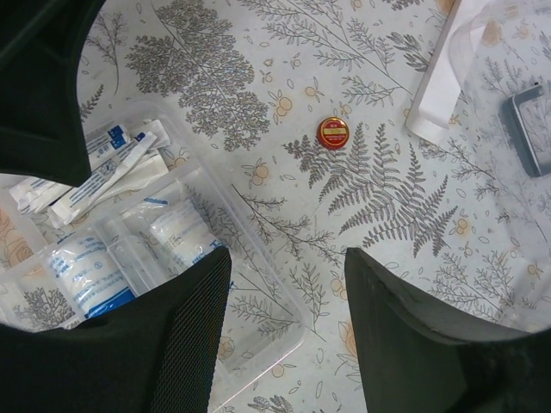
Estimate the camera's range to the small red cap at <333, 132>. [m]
Approx. 0.297 meters.
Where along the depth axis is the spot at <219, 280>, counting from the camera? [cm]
Approx. 13.1 centimeters.
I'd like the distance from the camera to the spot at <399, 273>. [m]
Approx. 0.299 meters.
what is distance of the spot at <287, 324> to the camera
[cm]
Approx. 27.9 centimeters.
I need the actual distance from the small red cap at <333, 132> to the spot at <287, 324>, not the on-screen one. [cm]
Approx. 15.4 centimeters.
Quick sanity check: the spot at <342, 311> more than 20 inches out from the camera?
No.
